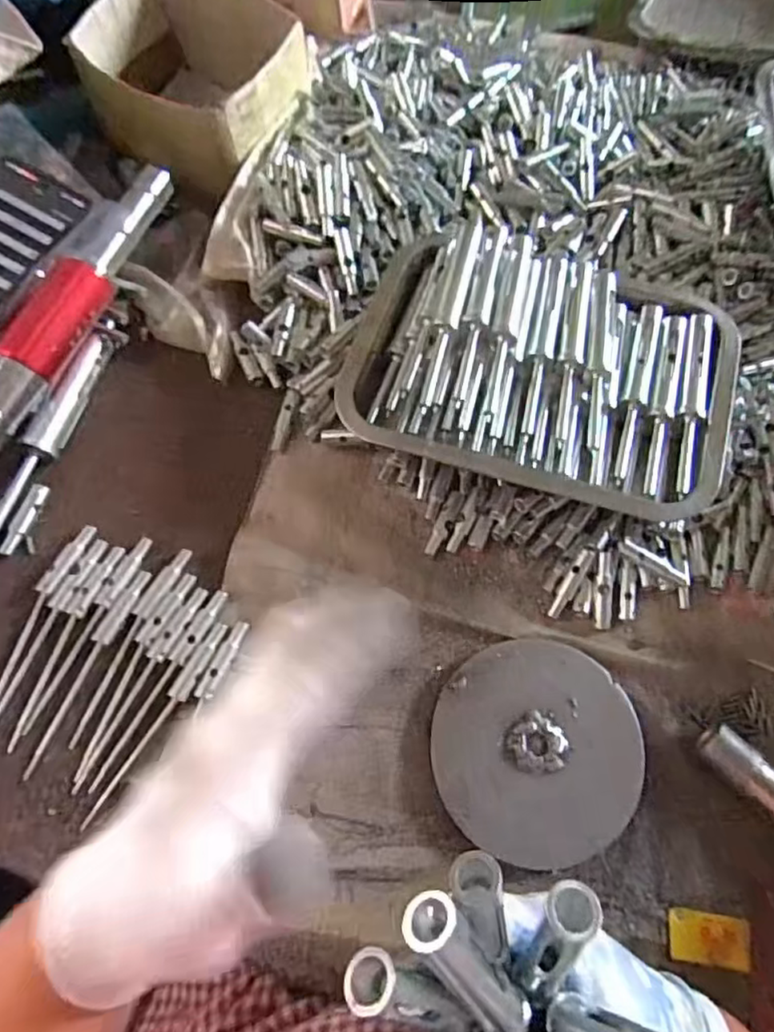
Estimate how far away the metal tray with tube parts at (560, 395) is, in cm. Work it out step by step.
Opposite edges: (360, 321), (732, 423)
Actual size: about 27.2 cm
Size in the image = sqrt((732 - 360)^2 + (423 - 321)^2) = 386 px
Focal length: about 620 px
Depth = focal length * actual size / size in the image = 620 * 27.2 / 386 = 43.7 cm
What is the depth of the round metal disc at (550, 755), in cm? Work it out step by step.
Opposite edges: (537, 638), (537, 872)
Actual size: about 14.2 cm
Size in the image = 872 - 638 = 234 px
Depth = focal length * actual size / size in the image = 620 * 14.2 / 234 = 37.6 cm
